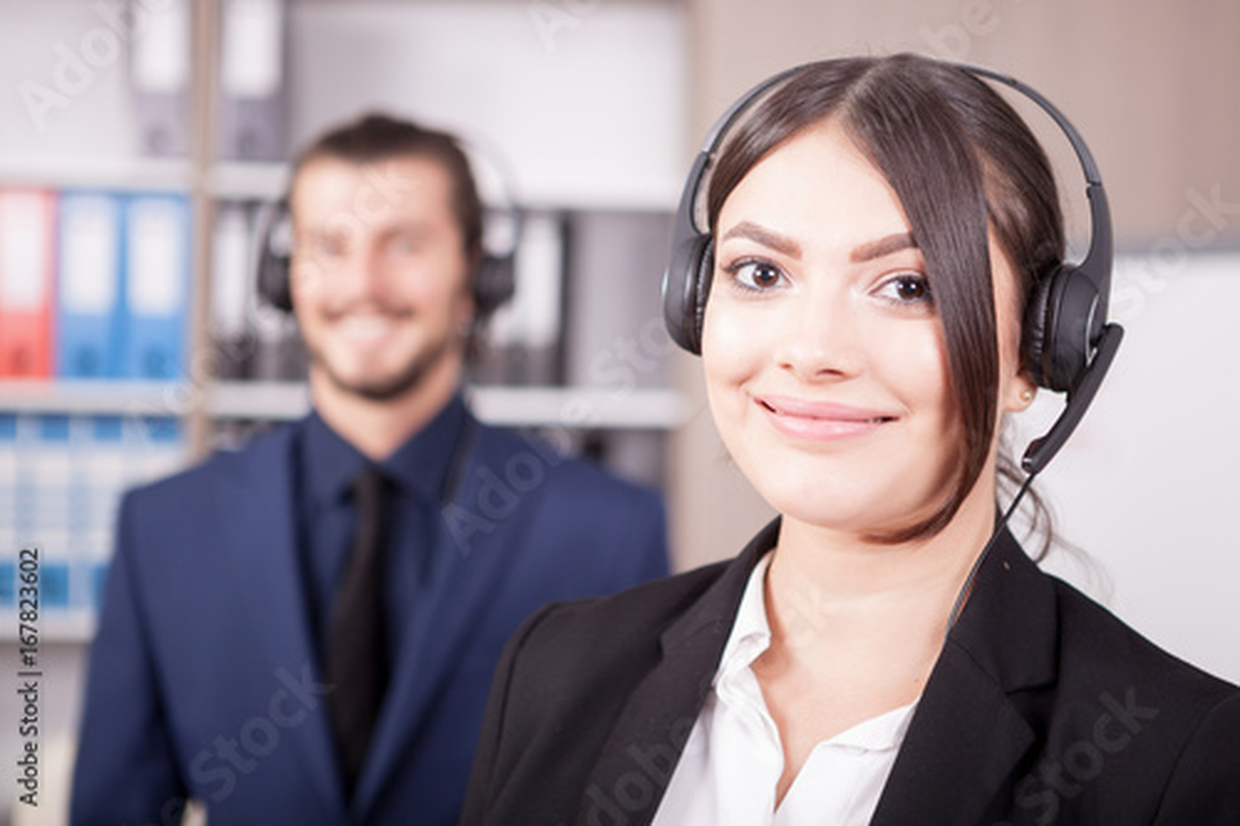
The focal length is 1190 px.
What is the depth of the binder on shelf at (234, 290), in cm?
245.1
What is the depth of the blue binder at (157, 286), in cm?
243.0
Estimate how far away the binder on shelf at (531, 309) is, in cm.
252.3
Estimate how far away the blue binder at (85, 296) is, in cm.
241.2
